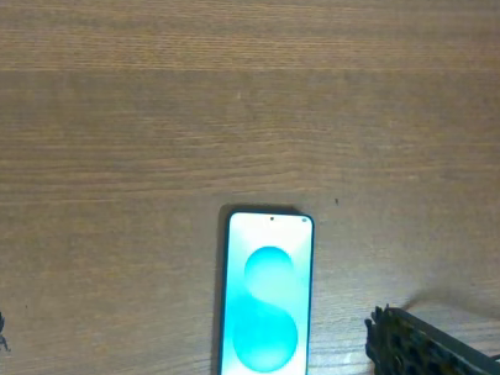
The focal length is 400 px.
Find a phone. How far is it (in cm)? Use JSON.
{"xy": [264, 332], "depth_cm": 32.7}
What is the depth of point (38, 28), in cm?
31.7
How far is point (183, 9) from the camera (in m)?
0.341
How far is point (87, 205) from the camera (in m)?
0.316
